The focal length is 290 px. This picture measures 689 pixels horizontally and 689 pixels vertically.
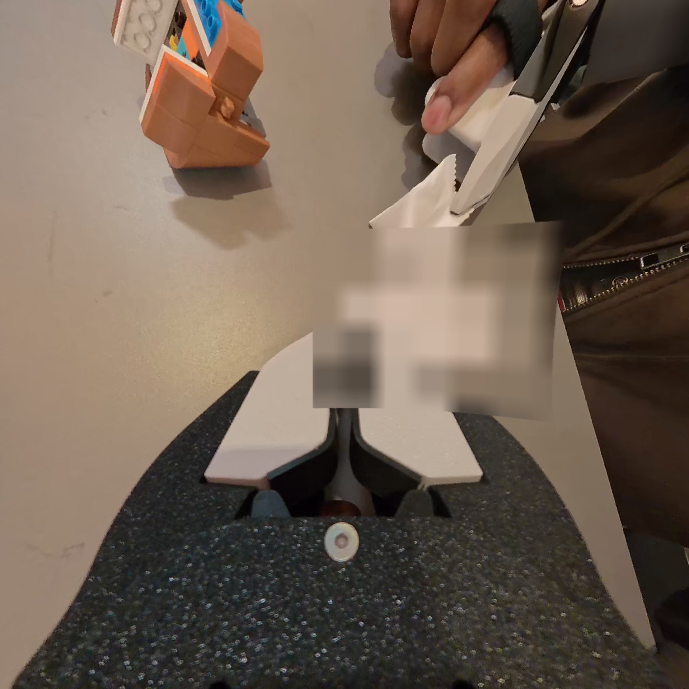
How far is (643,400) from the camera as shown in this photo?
178 mm

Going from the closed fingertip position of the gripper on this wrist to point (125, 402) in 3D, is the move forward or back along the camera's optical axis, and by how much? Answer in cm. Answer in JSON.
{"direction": "back", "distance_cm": 2.4}

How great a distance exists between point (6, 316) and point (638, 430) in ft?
1.084

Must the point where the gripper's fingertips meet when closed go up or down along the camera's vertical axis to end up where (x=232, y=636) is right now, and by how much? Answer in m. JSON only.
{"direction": "down", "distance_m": 0.050}

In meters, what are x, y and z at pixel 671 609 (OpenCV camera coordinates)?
(0.198, 0.160, 0.175)

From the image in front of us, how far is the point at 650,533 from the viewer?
18.2 cm

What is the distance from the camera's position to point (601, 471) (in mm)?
181

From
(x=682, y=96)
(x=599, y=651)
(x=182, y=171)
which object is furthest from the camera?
(x=682, y=96)

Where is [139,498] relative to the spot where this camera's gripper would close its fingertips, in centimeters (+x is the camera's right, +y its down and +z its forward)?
(-4.2, 4.1, -8.4)

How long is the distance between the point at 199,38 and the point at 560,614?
0.199 m

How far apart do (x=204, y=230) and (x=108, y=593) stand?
14.4 centimetres

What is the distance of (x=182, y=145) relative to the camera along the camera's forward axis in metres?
0.128

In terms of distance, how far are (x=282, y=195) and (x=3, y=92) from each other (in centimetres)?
13.1

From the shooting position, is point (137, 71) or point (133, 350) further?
point (137, 71)

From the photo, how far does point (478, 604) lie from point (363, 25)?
33.2 centimetres

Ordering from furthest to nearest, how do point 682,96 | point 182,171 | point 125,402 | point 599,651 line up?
point 682,96 → point 182,171 → point 125,402 → point 599,651

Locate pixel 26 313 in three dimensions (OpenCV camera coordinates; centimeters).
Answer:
(-12.9, -1.3, 11.7)

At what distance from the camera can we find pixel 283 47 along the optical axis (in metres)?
0.191

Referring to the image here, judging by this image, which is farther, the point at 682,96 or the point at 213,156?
the point at 682,96

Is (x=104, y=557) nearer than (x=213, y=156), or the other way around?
(x=104, y=557)

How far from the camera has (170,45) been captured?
13.0cm

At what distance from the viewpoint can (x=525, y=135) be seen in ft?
0.499

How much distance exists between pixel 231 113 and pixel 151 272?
7.8 centimetres

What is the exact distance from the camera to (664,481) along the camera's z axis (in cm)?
17.3

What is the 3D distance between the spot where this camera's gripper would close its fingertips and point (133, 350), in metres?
0.093

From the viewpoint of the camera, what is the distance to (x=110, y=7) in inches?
6.35

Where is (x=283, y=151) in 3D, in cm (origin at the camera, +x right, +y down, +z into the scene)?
(-3.6, -11.5, 17.2)
